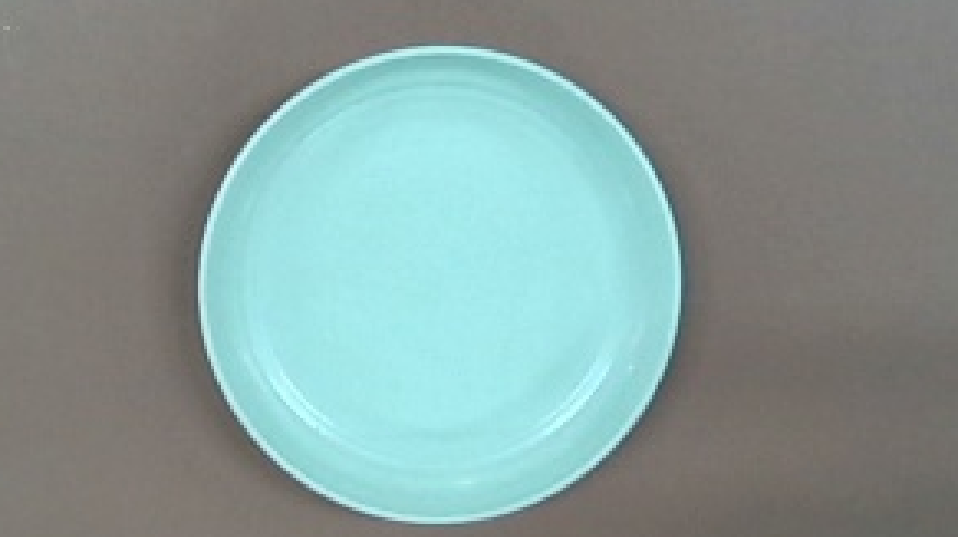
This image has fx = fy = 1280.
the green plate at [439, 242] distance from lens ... 54 centimetres.
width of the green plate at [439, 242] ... 20 centimetres.
